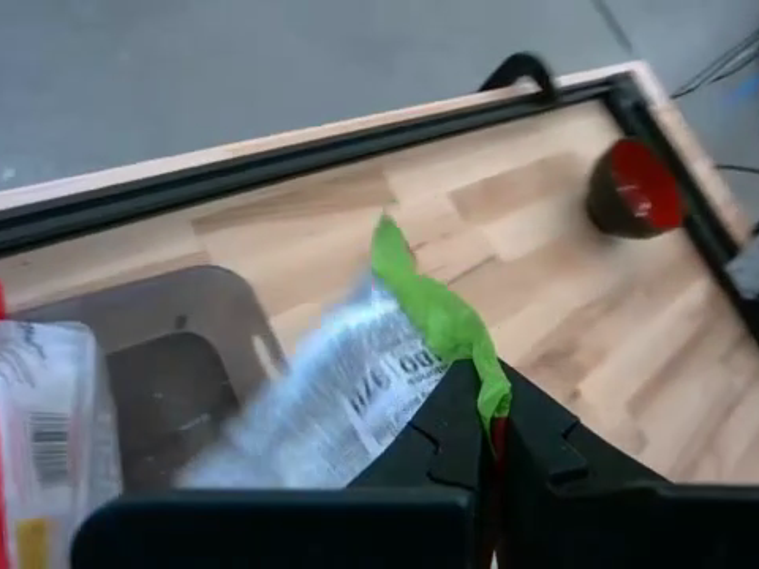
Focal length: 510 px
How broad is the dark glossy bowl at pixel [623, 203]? 10.6 cm, roughly.
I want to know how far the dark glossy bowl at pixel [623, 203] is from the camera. It's about 51.8 cm away.
